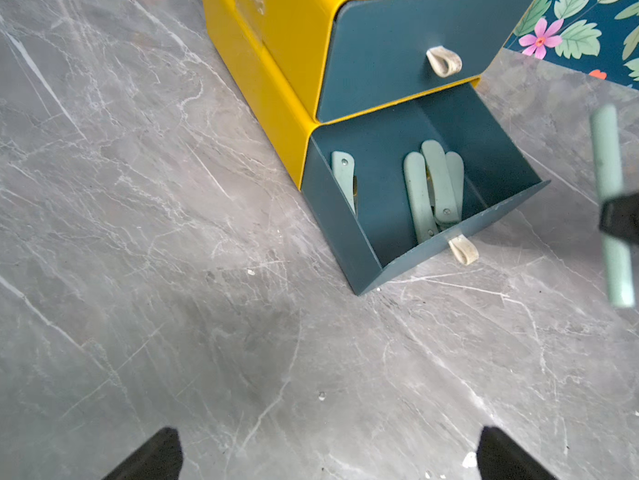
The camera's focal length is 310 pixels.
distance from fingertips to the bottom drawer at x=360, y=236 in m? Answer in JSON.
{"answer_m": 0.139}

